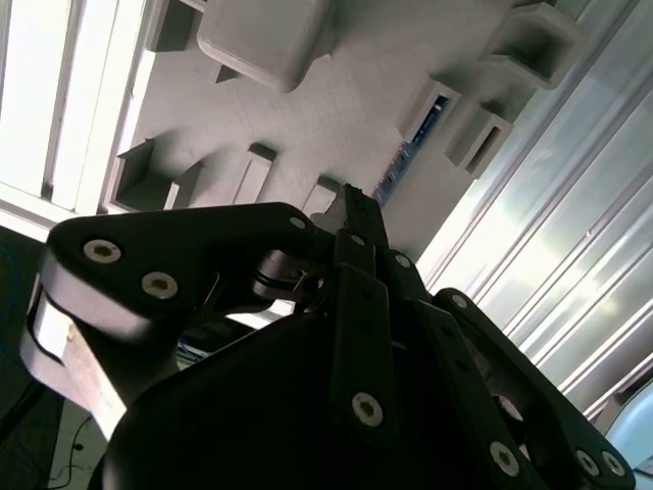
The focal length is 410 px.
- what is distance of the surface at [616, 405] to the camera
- 31.2 cm.
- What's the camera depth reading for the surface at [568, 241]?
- 28.0 cm.
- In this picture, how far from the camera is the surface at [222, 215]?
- 10.5 cm.
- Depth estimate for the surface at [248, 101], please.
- 24.3 cm.
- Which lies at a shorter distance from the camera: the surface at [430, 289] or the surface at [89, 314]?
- The surface at [89, 314].
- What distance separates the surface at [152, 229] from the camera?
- 8.8 cm.
